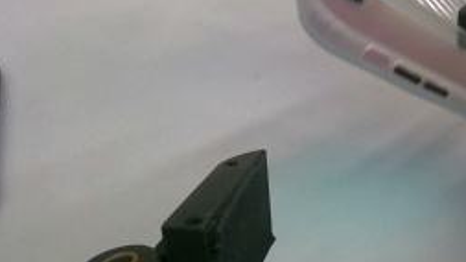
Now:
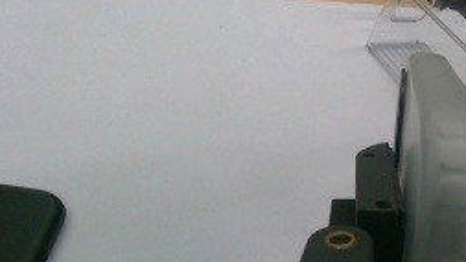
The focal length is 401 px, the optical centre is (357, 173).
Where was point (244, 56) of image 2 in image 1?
out of view
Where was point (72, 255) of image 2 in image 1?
[24, 110]
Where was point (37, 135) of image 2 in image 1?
out of view
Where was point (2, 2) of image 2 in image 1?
out of view
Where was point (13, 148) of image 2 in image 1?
out of view
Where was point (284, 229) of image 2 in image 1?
[238, 76]
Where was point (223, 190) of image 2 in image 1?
[167, 40]
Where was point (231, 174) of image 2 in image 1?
[170, 22]
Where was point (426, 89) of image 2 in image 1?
out of view
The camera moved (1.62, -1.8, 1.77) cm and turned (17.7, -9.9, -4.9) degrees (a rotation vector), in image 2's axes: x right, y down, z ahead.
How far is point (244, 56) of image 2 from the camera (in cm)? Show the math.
Match in image 1: out of view, so can't triangulate
Depth by eye ≈ 32.1 cm
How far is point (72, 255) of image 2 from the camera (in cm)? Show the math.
Match in image 1: (24, 110)
Lens distortion: small
With the camera's turn undone = (24, 110) rotated by (-17.7, 9.9, 4.9) degrees = (130, 213)
Disparity in x = 130 - 72 = 58 px
Pixels from centre = 130 - 357 = -227 px
Depth = (focal length · move right - pixels from centre · move ahead) / disparity = (401 · 1.62 - (-227) · 1.77) / 58 = (649.62 - (-401.79)) / 58 = 1051.41 / 58 = 18.1 cm
